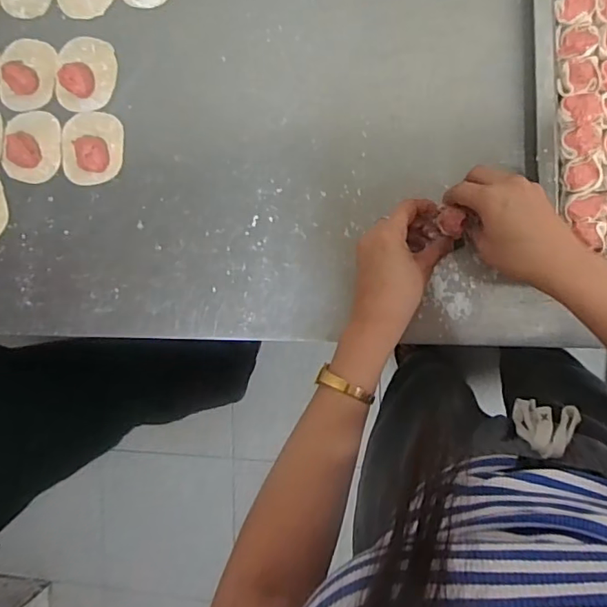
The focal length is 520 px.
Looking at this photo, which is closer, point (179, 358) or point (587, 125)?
point (587, 125)

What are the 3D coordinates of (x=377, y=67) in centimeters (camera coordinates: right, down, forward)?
(7.2, -23.0, 48.5)

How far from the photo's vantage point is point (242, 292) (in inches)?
21.32

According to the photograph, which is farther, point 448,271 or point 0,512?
point 0,512

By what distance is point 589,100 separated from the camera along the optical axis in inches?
16.43

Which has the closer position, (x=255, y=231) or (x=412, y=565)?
(x=412, y=565)

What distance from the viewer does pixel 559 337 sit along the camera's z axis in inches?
18.81

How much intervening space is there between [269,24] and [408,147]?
191 millimetres

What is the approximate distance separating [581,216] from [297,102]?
0.283 metres

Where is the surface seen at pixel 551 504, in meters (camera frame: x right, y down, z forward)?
(0.147, 0.118, 0.316)

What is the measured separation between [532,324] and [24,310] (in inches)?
21.45

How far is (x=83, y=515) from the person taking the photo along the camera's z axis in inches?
61.51

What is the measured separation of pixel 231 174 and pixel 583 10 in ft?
1.154

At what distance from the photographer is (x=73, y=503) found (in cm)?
155.5

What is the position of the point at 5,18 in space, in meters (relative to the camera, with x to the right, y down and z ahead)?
(-0.335, -0.321, 0.570)

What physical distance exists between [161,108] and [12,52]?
197 mm

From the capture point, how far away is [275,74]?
0.507 m

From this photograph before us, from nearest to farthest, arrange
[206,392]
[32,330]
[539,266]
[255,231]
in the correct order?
[539,266] → [255,231] → [32,330] → [206,392]

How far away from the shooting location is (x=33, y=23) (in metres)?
0.567

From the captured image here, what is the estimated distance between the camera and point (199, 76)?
530mm

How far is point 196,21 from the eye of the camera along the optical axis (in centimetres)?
52.5

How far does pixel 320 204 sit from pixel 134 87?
24.3 centimetres

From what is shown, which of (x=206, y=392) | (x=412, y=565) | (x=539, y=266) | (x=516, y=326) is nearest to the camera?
(x=412, y=565)
